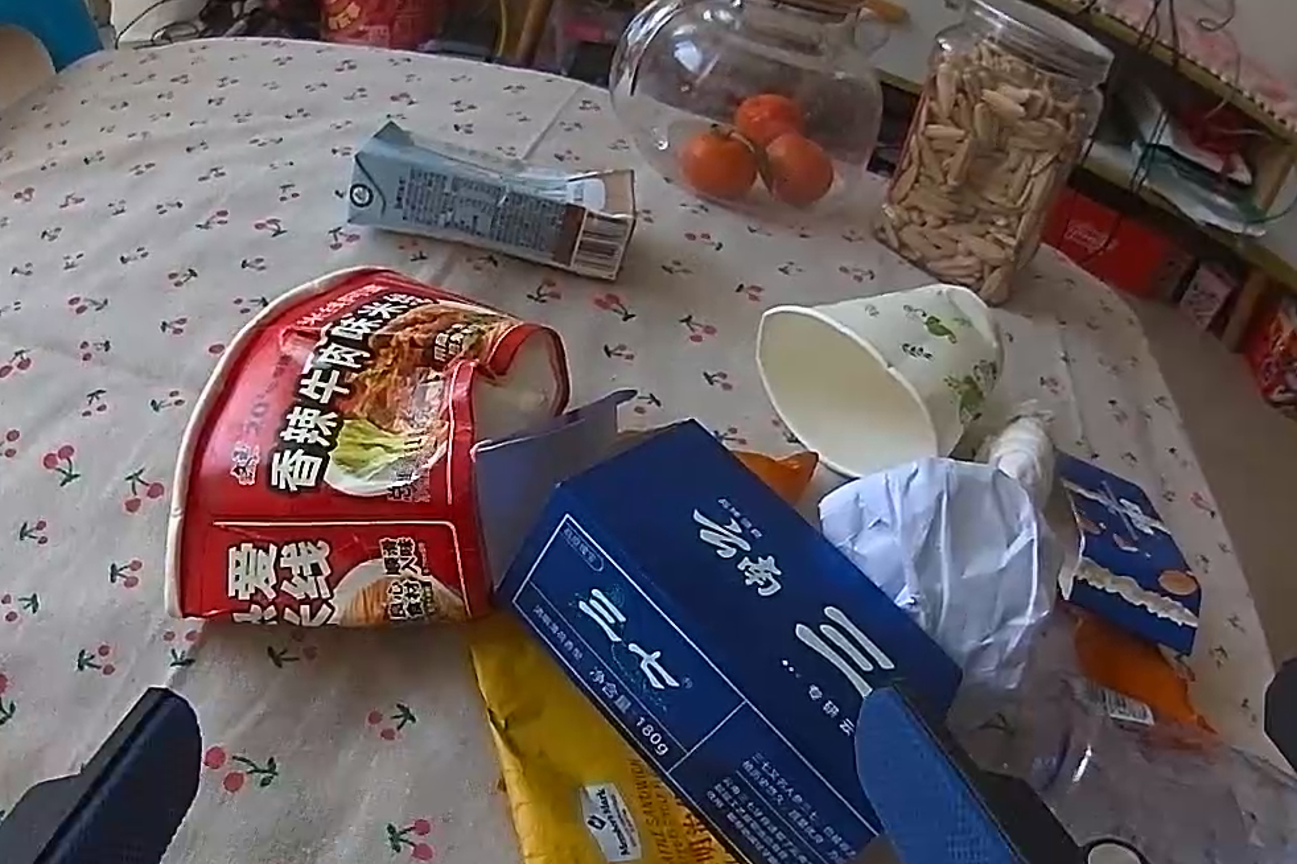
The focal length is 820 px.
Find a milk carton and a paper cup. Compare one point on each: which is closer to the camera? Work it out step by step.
Milk carton: pixel (478, 210), depth ≈ 32.1 cm
Paper cup: pixel (875, 389), depth ≈ 26.3 cm
Comparison: 26.3 < 32.1
Closer to the camera: paper cup
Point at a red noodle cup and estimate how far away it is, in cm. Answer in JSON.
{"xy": [333, 455], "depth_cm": 20.7}
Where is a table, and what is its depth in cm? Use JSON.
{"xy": [42, 283], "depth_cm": 31.0}
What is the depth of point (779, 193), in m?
0.397
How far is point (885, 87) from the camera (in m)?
1.040
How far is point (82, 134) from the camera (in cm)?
40.5
